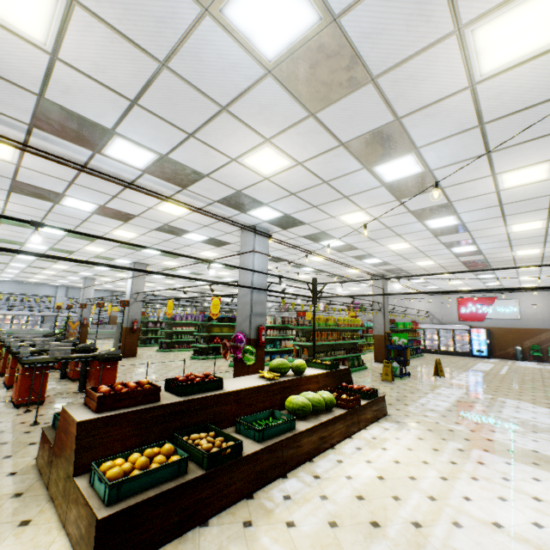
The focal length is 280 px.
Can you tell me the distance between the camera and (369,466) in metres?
4.06

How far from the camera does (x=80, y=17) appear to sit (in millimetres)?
2770

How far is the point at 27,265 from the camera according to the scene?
56.0 feet

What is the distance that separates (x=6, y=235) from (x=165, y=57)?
38.8 ft

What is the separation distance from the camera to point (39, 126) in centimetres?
440

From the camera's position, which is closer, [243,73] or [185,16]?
[185,16]

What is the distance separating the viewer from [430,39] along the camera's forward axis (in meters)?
2.88

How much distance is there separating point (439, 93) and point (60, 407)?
9.13 m

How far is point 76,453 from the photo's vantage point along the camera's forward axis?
9.20 ft

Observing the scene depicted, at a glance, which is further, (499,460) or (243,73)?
(499,460)

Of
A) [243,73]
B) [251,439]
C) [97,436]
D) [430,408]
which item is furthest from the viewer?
[430,408]

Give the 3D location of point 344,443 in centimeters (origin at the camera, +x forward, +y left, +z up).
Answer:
(483, -122, -295)

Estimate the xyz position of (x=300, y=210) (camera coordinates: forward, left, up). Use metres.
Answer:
(7.30, -0.67, 1.72)

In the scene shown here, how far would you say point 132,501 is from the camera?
2.39 m

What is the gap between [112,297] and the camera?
31312 mm

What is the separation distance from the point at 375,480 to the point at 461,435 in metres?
2.86

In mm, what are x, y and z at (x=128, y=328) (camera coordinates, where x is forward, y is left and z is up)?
(14297, 7618, -2792)

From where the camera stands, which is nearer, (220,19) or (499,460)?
(220,19)

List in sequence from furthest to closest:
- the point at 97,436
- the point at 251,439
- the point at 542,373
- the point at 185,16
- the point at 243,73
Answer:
the point at 542,373 > the point at 251,439 > the point at 243,73 > the point at 97,436 > the point at 185,16

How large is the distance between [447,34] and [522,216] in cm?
660

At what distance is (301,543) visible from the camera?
8.51 ft

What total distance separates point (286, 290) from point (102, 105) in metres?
22.6

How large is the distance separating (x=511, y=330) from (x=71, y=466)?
2521 centimetres
